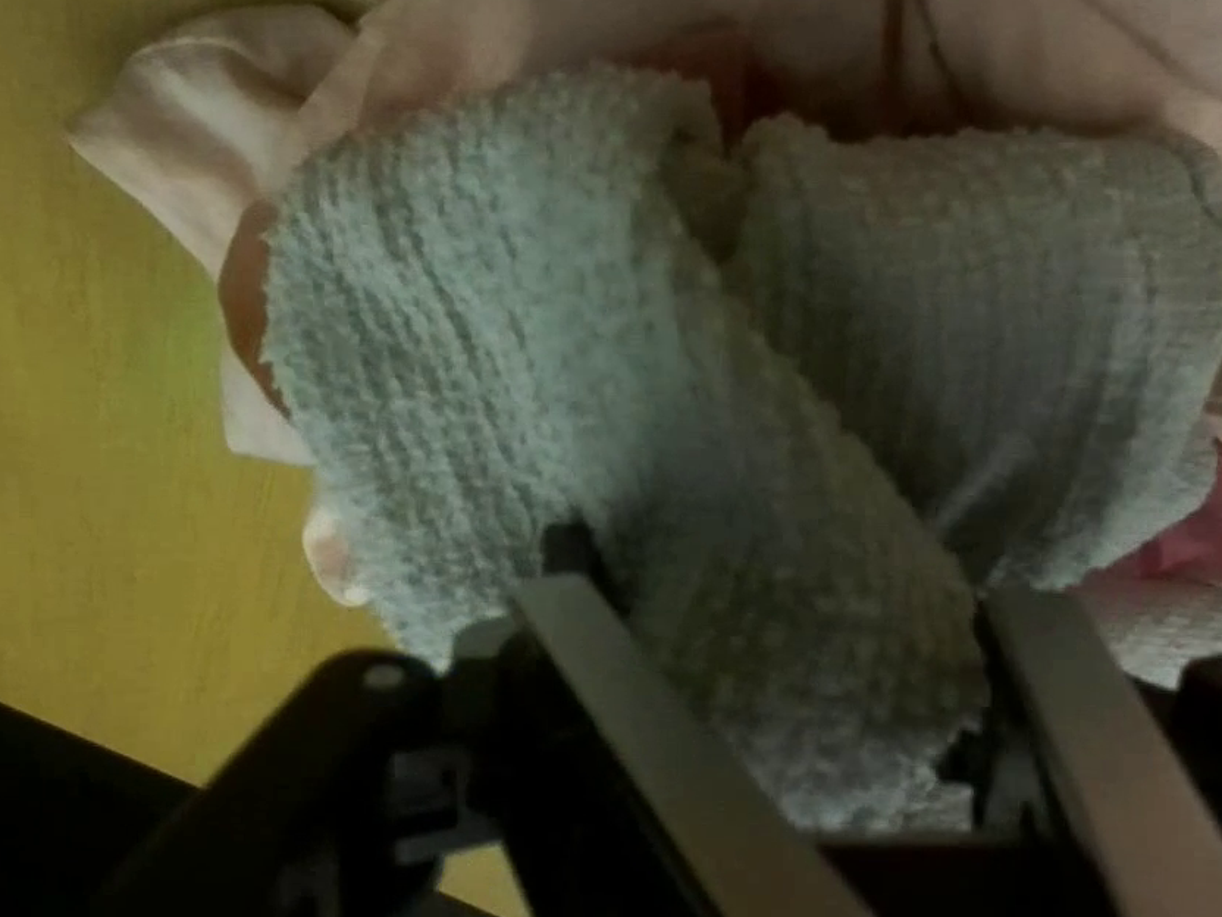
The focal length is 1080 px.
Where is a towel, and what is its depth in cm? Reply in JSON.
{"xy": [807, 357], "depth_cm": 14.9}
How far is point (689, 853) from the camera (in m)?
0.082
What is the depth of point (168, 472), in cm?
40.1
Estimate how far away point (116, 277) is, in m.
0.323
